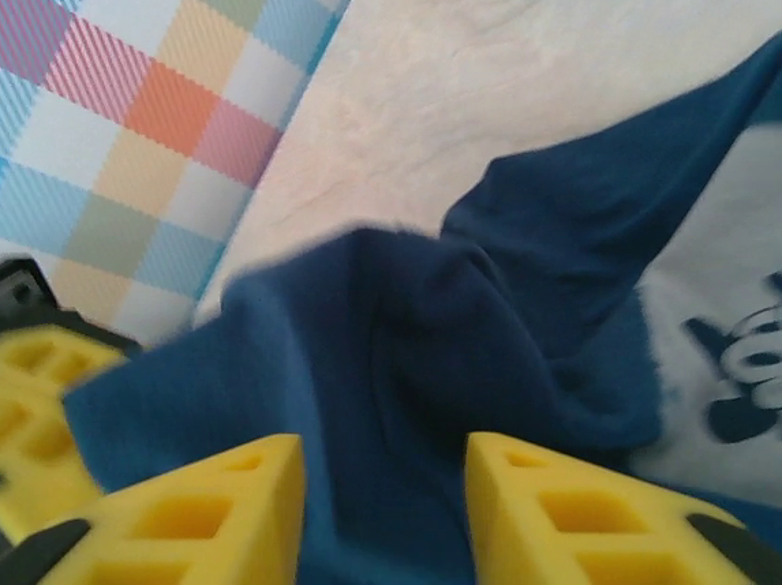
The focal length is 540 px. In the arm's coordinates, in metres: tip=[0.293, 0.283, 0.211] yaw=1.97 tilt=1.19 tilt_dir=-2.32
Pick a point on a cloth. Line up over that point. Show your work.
Cloth: at (537, 237)
Where the gripper would land: (742, 529)
Gap right in the picture: about -0.051 m
Gap up in the picture: about 0.156 m
Picture right, in the arm's axes = (cos(yaw), sin(yaw)) = (cos(1.97), sin(1.97)) = (-0.389, 0.921)
Picture up, in the arm's axes = (-sin(yaw), cos(yaw)) = (-0.921, -0.389)
Move = gap right * picture right + gap up * picture up = -0.051 * (-0.389, 0.921) + 0.156 * (-0.921, -0.389) = (-0.124, -0.108) m
New position = tip + move = (0.293, 0.283) + (-0.124, -0.108) = (0.169, 0.175) m
Distance to move = sqrt((-0.124)^2 + (-0.108)^2) = 0.164 m
Lined up to begin with (within 0.02 m)? 0.164 >= 0.02, so no
